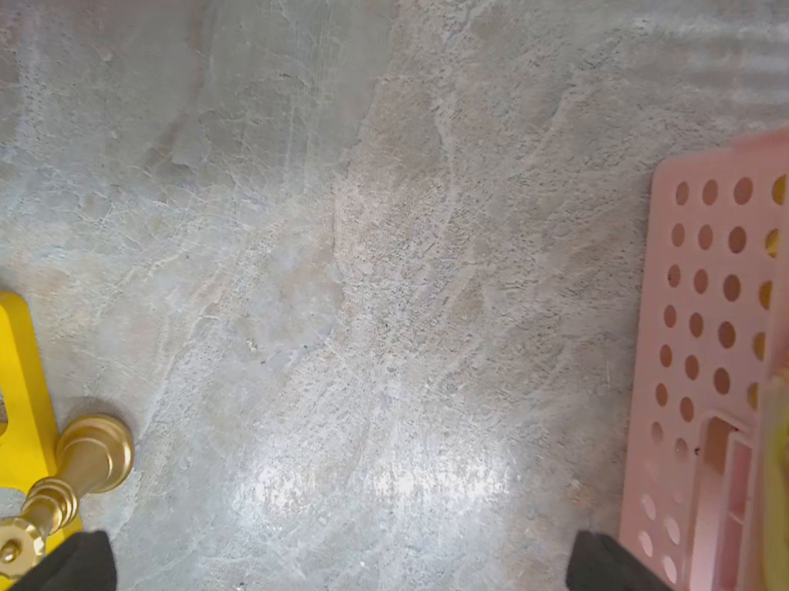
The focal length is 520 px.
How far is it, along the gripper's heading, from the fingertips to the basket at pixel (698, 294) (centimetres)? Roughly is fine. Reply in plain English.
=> Around 10 cm forward.
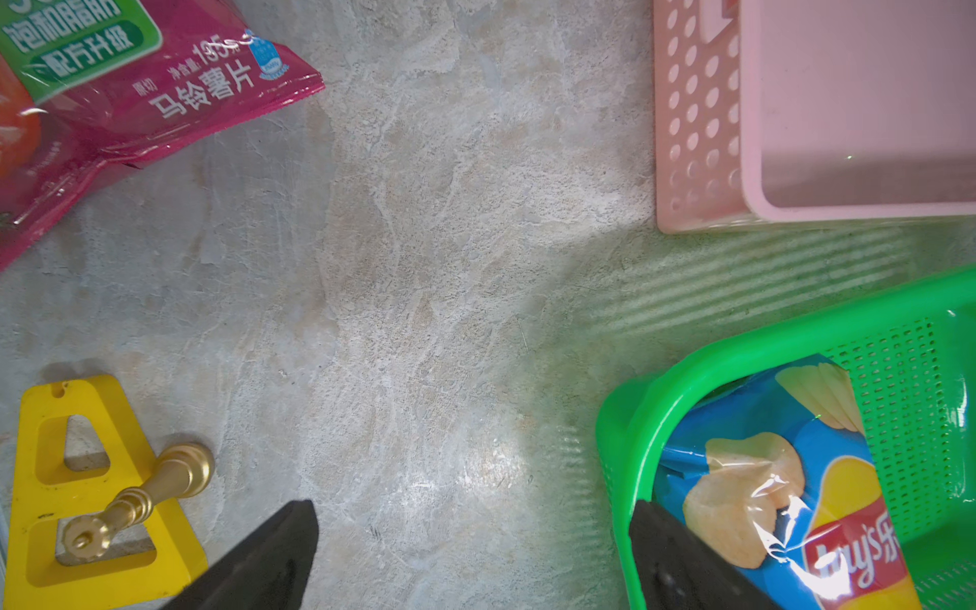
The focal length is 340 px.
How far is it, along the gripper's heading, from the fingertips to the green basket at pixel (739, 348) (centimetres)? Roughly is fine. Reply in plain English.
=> Around 6 cm forward.
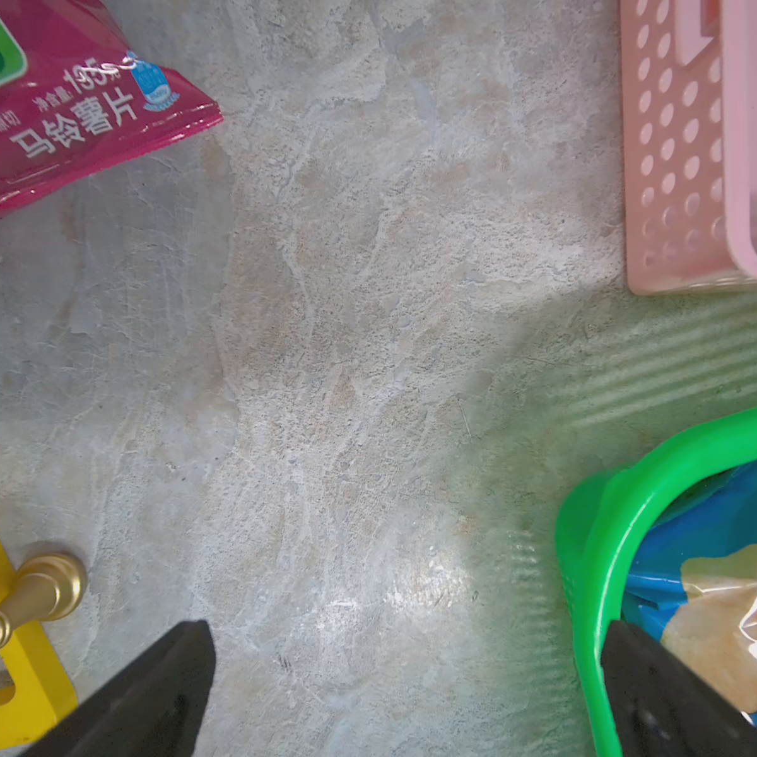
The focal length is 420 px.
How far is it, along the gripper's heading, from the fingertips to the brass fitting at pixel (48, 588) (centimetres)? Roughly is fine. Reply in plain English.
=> Around 7 cm forward.
